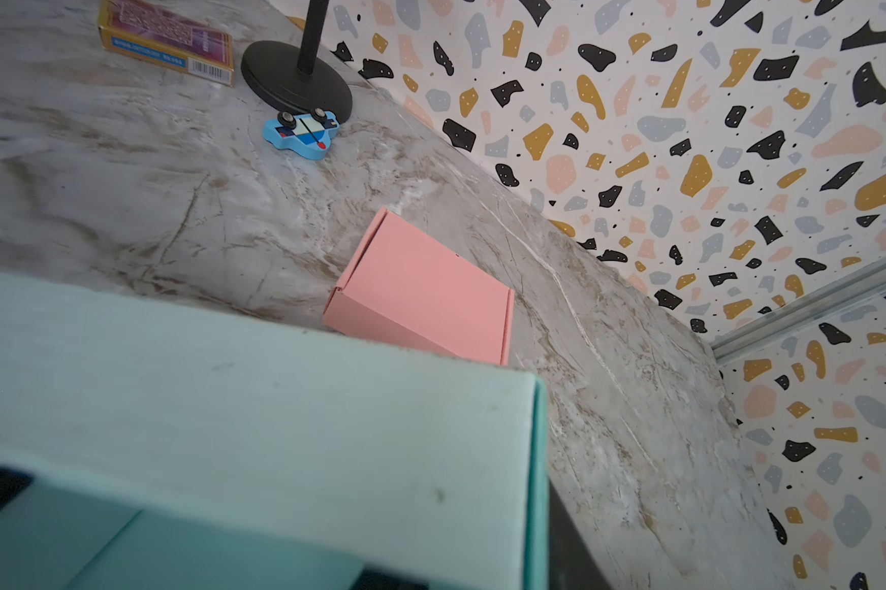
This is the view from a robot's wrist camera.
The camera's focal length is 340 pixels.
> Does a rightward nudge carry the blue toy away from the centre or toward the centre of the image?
toward the centre
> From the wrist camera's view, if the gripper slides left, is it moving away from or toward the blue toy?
toward
